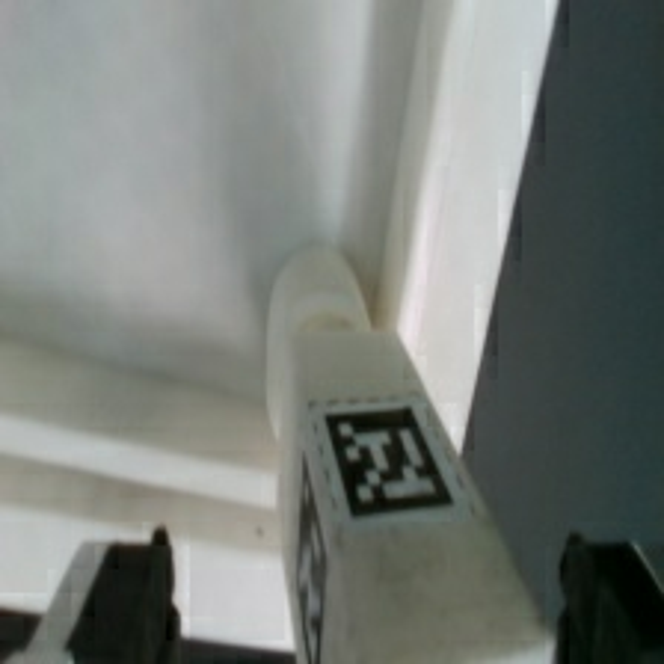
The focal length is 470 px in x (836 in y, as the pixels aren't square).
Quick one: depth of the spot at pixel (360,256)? roughly 0.154 meters
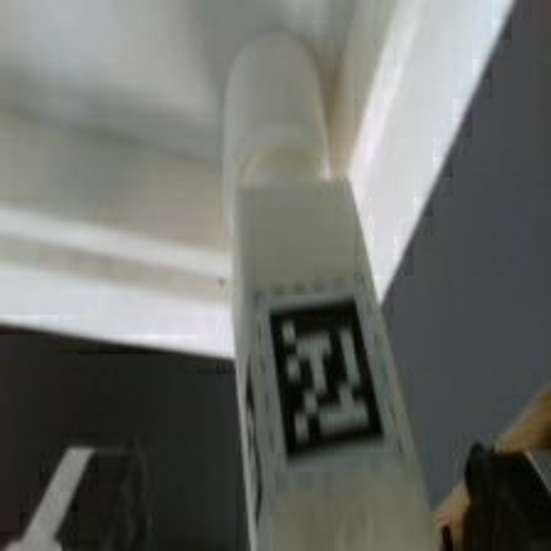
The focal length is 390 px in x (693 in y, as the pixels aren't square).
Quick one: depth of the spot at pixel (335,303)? roughly 0.086 meters
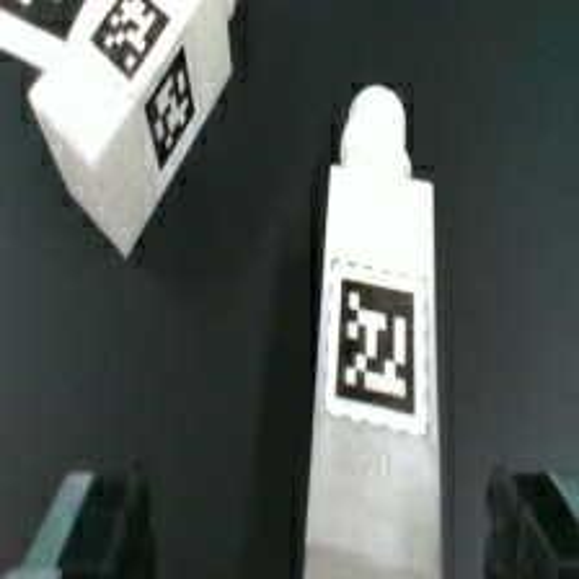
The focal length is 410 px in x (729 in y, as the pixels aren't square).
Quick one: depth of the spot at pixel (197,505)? roughly 0.125 meters
